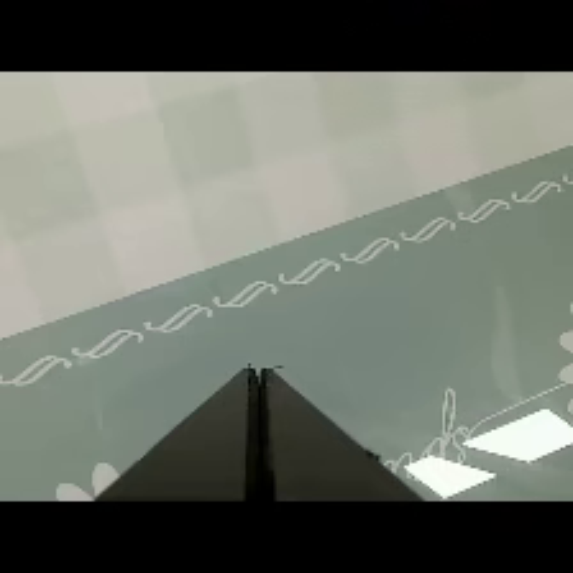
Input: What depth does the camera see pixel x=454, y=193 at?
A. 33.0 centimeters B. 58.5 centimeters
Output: A. 33.0 centimeters
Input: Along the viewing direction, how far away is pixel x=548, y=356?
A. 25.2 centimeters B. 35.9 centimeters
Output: B. 35.9 centimeters
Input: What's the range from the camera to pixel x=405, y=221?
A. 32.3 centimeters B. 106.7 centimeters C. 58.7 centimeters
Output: A. 32.3 centimeters
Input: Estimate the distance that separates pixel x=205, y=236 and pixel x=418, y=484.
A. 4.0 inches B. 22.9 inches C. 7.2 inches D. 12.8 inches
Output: C. 7.2 inches
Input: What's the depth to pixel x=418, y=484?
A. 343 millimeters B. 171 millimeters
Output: A. 343 millimeters
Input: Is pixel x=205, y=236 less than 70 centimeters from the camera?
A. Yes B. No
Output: A. Yes
